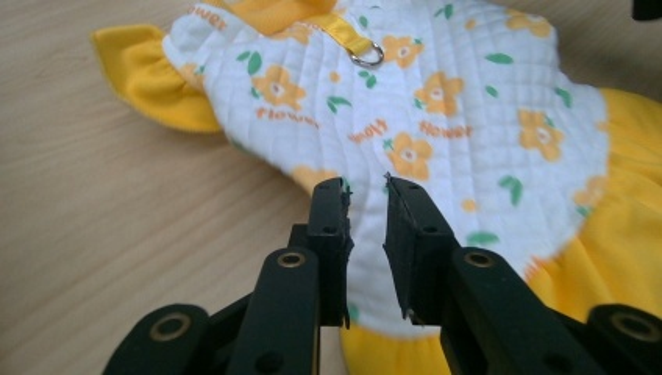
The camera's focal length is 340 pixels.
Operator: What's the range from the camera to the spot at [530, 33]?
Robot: It's roughly 19.1 cm from the lens.
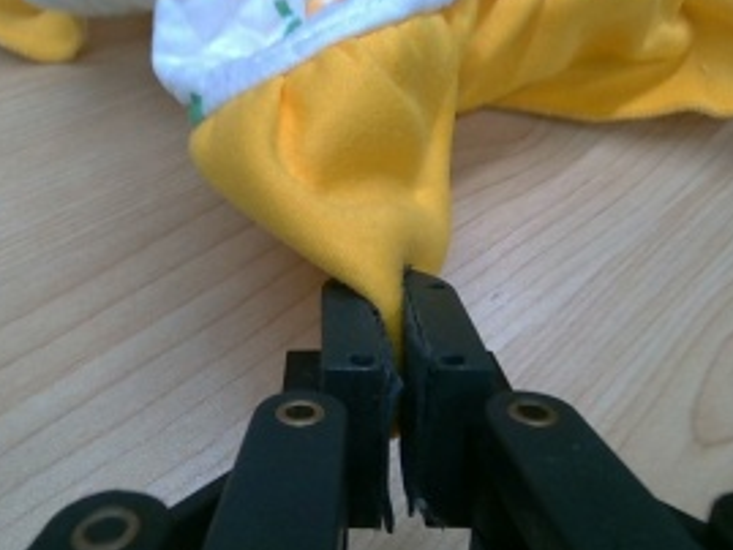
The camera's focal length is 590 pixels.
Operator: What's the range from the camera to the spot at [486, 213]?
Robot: It's roughly 17.7 cm from the lens.
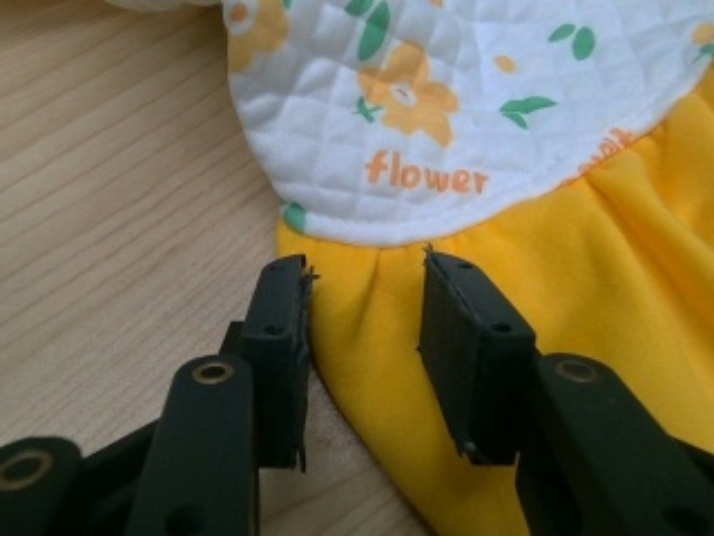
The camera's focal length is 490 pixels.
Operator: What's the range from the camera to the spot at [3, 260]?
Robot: It's roughly 11.4 cm from the lens.
